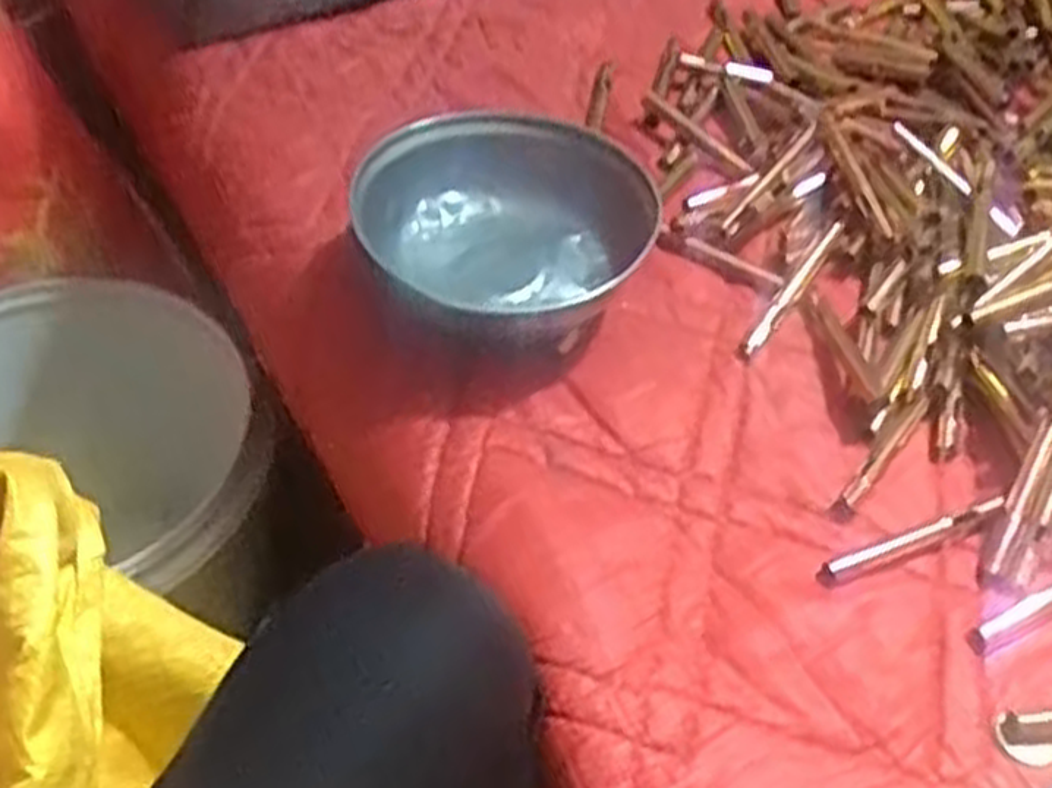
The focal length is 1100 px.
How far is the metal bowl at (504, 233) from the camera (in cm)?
53.2
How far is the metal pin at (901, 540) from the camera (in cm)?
45.3
